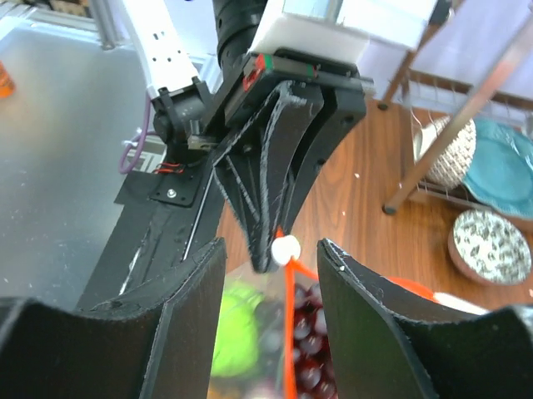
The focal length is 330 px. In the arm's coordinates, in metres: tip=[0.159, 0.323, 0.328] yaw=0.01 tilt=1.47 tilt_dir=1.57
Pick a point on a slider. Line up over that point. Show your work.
Slider: pixel (286, 248)
Spot straight below the gripper: (242, 357)
Offset right in the picture ≈ 0.013 m
Offset up in the picture ≈ 0.018 m
Picture right, in the arm's axes = (cos(yaw), sin(yaw)) = (cos(0.01), sin(0.01)) = (1.000, 0.010)
Picture up, in the arm's axes = (-sin(yaw), cos(yaw)) = (-0.010, 1.000)
Move = offset right * picture right + offset up * picture up = 0.013 * (1.000, 0.010) + 0.018 * (-0.010, 1.000) = (0.013, 0.018) m
Goal = tip + move = (0.159, 0.323) + (0.013, 0.018) = (0.172, 0.341) m
Distance to move = sqrt(0.013^2 + 0.018^2) = 0.022 m
Lined up before the move (within 0.02 m)? 0.022 >= 0.02, so no
